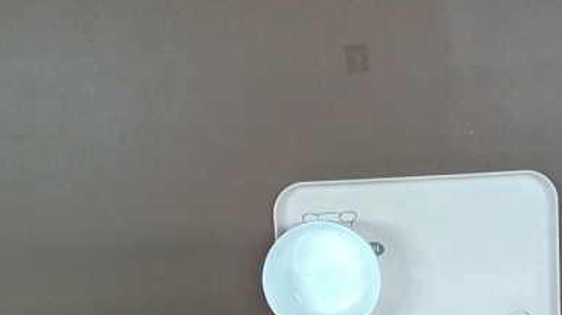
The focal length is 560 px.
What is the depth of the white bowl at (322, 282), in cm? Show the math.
Real span ≈ 11.9 cm
Edge pixels: (263, 278), (380, 278)
Apparent span = 380 − 263 = 117 px
Distance = focal length × real span ÷ apparent span = 560 × 11.9 ÷ 117 = 57.0 cm
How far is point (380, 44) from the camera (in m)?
0.595
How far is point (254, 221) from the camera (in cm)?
61.7
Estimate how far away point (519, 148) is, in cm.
60.2
